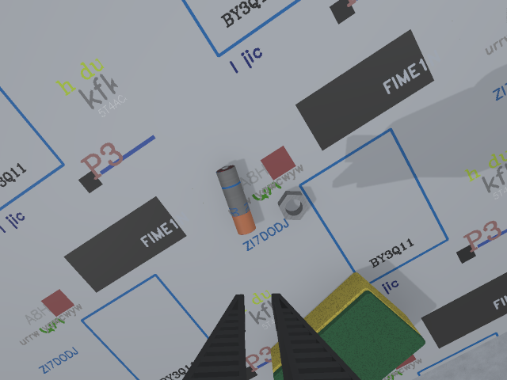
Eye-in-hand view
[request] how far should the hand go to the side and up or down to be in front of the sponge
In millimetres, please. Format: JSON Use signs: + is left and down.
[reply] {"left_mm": -81, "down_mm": 72}
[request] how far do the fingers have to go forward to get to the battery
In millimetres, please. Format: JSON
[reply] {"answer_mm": 80}
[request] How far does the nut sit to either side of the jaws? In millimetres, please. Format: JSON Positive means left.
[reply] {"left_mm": -35}
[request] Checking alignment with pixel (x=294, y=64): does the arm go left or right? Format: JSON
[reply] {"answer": "right"}
